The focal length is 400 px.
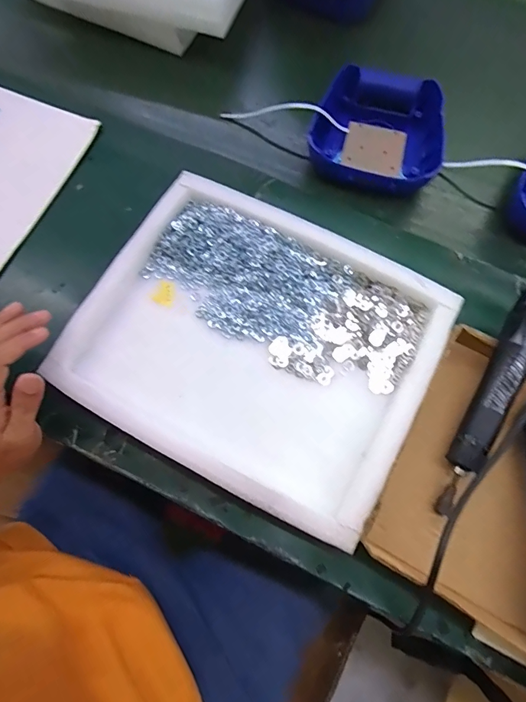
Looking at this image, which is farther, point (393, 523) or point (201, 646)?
point (201, 646)

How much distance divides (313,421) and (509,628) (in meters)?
0.25

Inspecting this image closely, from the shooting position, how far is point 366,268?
17.67 inches

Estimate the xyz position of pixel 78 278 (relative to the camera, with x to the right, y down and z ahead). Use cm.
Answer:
(-23.2, -9.2, 49.5)

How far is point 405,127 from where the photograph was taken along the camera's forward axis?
0.54m

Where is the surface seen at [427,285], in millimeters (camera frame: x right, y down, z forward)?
(178, -71, 435)

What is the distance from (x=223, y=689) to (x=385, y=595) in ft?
0.96

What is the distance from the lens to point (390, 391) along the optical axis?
1.391 ft

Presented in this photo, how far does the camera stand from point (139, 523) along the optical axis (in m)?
0.55

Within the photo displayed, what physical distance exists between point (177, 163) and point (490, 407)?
0.48 m

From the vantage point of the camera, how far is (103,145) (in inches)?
21.44

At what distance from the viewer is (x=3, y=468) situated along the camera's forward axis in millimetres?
399

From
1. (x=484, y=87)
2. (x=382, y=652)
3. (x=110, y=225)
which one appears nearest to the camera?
(x=110, y=225)

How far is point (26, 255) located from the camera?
47.9 centimetres

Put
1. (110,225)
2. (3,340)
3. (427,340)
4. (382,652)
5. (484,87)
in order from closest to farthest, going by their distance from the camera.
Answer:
(3,340) → (427,340) → (110,225) → (484,87) → (382,652)

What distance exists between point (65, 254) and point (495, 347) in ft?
1.68

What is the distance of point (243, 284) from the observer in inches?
17.82

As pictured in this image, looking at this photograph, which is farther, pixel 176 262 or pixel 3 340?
pixel 176 262

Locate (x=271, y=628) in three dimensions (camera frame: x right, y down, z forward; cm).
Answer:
(1.2, 38.0, 54.3)

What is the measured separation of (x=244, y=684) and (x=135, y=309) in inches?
19.61

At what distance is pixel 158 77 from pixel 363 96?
335 mm

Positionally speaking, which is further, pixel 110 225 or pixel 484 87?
pixel 484 87

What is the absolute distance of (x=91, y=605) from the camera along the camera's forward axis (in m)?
0.42
